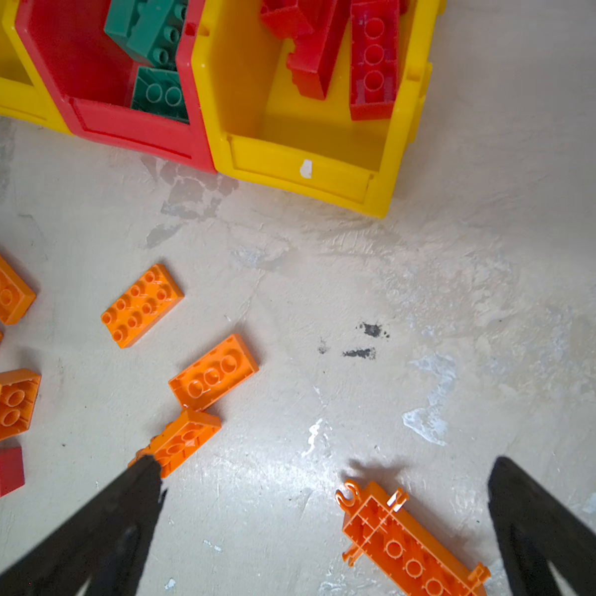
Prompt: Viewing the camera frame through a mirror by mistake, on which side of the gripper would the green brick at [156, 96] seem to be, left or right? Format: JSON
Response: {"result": "right"}

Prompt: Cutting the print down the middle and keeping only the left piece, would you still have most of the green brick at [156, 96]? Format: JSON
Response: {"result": "yes"}

